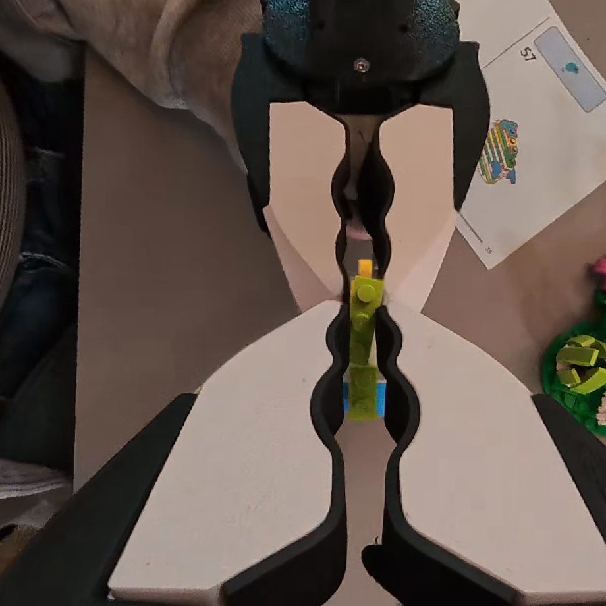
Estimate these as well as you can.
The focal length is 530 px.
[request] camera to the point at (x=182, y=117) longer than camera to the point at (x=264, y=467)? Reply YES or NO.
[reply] YES
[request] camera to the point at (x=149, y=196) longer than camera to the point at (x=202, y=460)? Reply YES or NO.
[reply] YES
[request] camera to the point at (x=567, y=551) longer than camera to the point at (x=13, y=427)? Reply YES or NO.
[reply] NO
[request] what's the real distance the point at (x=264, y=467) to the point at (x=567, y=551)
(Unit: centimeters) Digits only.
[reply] 4.4
